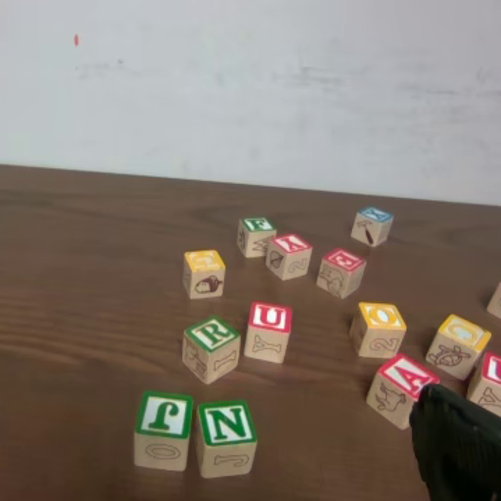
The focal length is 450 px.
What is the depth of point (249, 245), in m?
0.45
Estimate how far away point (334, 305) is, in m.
0.40
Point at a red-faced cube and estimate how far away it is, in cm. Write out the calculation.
Pixel: (267, 334)
Edge pixels: (264, 359), (272, 305)
Size in pixels = √((272 − 264)² + (359 − 305)²) = 55 px
Actual size ≈ 4.0 cm
Distance = focal length × actual size / size in pixels = 450 × 4.0 / 55 = 32.7 cm
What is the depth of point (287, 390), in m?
0.31
